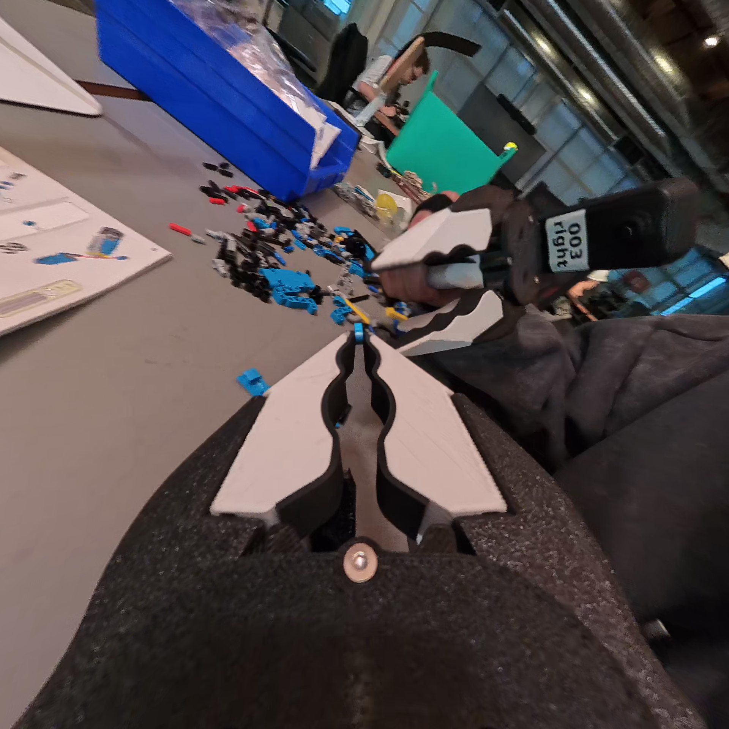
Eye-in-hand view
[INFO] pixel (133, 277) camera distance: 21 cm
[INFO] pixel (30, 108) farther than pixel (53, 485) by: 13 cm
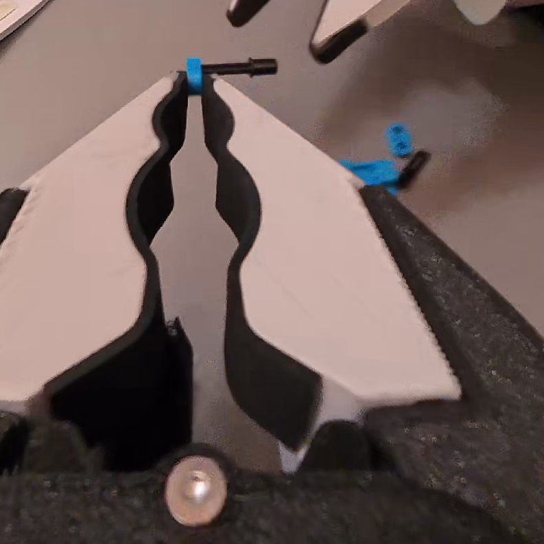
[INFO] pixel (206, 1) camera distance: 24 cm
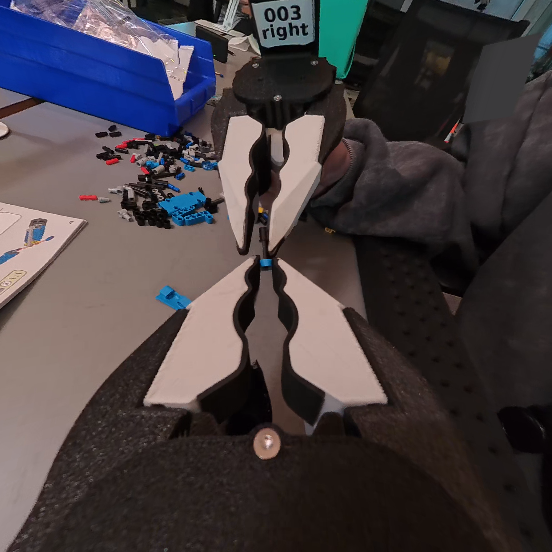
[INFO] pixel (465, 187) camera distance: 29 cm
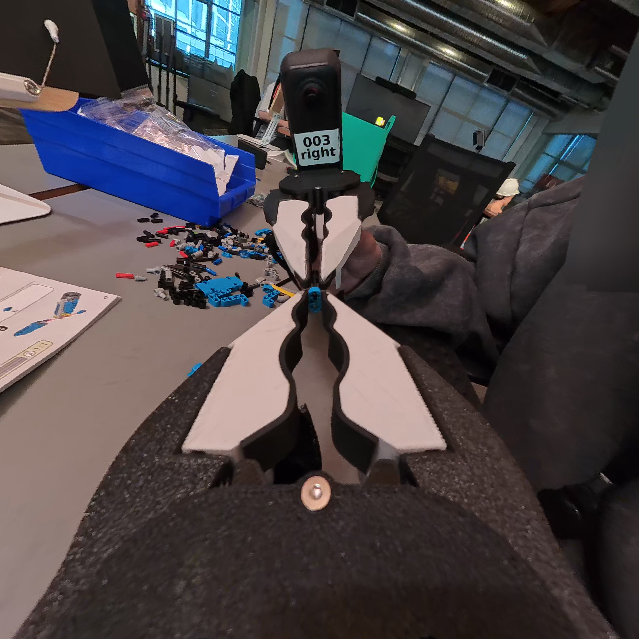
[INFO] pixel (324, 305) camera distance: 13 cm
